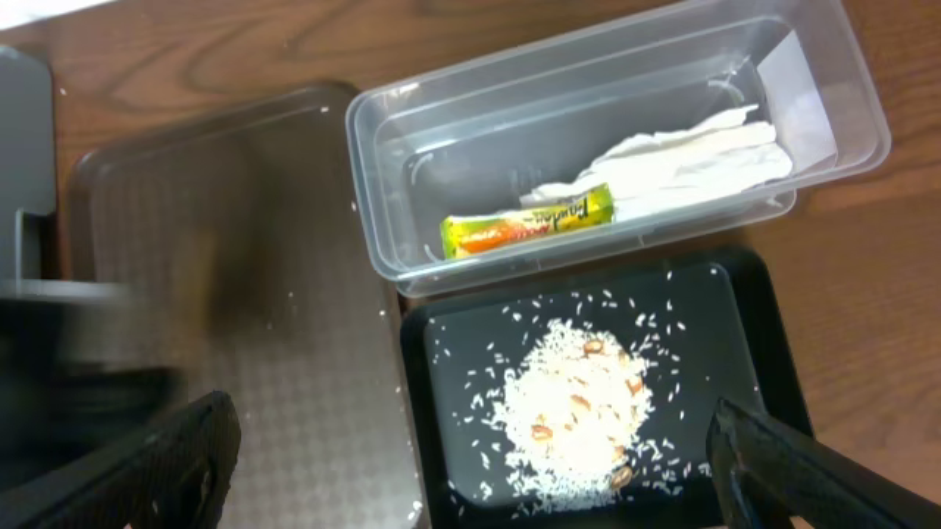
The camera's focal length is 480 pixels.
the green-and-orange wrapper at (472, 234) less than 10 cm from the end effector fingertips
Reply YES or NO.
Answer:
NO.
Hey, is the black tray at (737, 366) within 25 cm of your fingertips right now? Reply YES or NO.
Answer:
NO.
